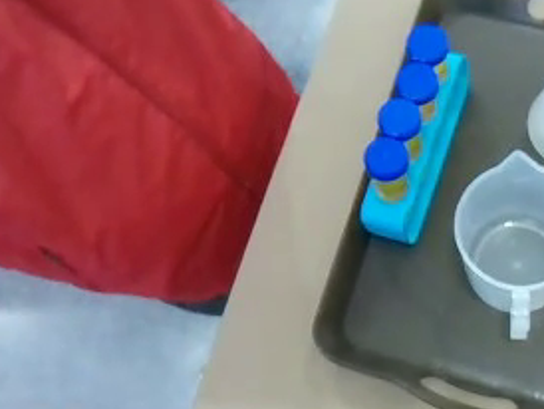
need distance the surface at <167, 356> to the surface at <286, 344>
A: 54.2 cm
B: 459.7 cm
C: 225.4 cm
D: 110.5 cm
D
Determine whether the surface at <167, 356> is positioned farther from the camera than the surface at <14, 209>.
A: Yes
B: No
A
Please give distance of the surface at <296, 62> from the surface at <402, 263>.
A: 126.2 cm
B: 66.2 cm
A
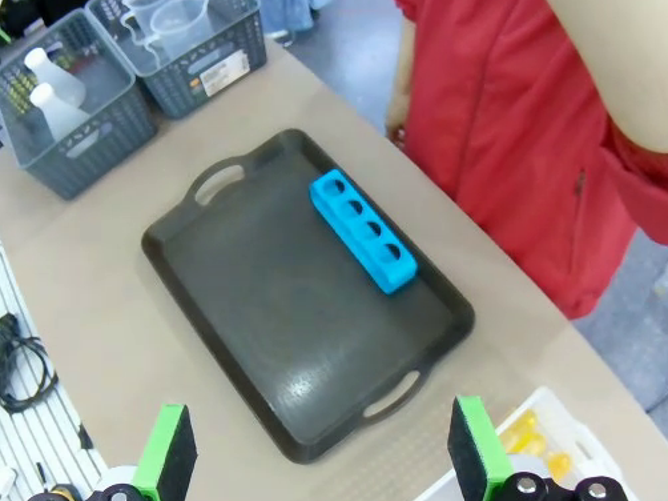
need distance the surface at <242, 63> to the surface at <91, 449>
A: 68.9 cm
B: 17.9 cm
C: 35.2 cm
A
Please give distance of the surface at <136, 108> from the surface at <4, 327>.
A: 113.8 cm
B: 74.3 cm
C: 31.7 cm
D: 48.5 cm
D
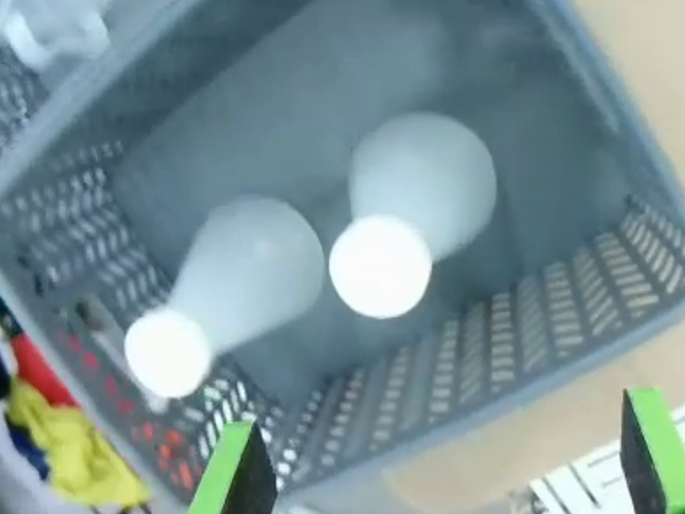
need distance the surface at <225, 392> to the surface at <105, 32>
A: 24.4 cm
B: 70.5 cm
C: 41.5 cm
A
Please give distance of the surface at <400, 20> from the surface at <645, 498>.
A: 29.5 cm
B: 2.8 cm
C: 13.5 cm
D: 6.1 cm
A
